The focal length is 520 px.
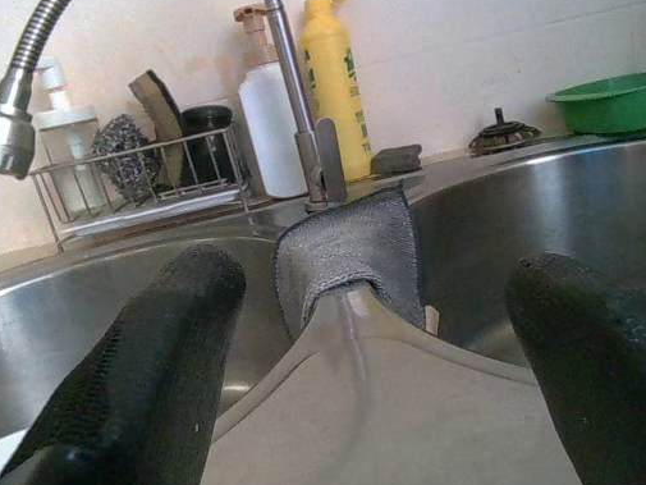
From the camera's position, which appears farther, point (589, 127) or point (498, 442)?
point (589, 127)

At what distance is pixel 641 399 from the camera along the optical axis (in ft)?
0.204

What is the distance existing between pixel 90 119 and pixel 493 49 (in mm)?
435

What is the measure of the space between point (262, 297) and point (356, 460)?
0.306m

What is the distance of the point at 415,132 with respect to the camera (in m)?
0.578

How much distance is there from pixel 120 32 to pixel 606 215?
1.707 feet

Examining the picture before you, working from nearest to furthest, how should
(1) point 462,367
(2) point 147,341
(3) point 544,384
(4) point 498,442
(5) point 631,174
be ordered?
(2) point 147,341, (3) point 544,384, (4) point 498,442, (1) point 462,367, (5) point 631,174

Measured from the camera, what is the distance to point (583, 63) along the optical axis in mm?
559

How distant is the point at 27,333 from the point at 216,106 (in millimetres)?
281

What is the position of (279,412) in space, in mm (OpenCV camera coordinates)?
(-17, 66, 205)

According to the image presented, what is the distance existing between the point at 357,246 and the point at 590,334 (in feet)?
0.954

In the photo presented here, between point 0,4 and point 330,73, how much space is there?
1.129 ft

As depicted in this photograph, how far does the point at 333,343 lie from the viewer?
0.819 ft

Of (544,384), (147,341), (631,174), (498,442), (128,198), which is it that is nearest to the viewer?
(147,341)

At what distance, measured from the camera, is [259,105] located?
0.508 metres

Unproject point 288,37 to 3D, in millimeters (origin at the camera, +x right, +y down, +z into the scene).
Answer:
(-30, -175, 436)

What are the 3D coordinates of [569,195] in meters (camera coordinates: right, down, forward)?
(0.234, -0.045, 0.482)

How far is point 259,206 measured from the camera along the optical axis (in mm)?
534

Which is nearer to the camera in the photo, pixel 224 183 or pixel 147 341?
pixel 147 341

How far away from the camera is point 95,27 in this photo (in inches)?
21.13

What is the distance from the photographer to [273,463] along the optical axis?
17.6 centimetres

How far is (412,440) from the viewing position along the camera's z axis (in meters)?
0.169

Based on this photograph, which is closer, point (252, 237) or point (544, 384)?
point (544, 384)
